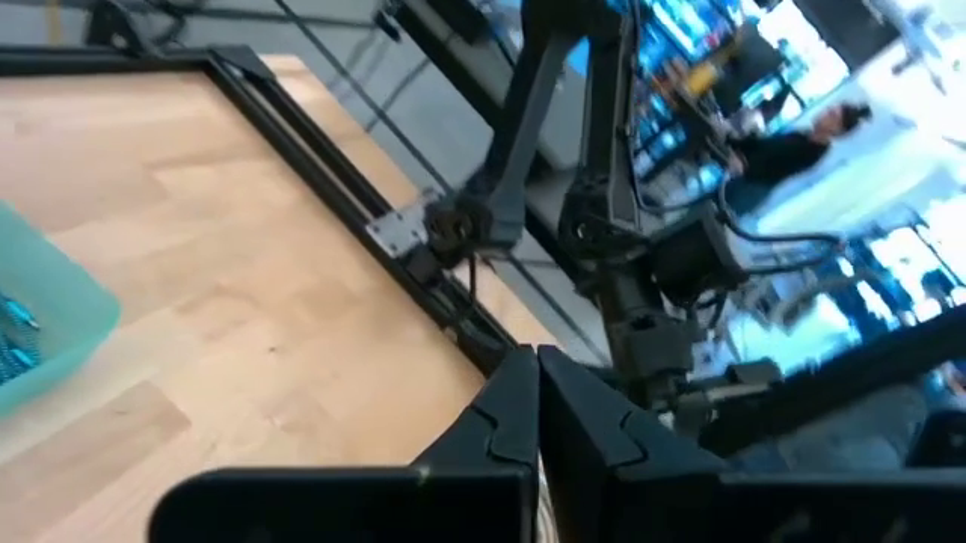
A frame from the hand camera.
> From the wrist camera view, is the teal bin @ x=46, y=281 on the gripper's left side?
yes
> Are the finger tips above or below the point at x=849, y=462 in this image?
above
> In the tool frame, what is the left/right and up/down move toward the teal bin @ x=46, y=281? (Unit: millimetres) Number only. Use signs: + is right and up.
[-312, -60]
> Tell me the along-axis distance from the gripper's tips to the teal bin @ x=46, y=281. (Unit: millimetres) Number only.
211
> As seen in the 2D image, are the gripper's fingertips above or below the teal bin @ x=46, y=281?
below
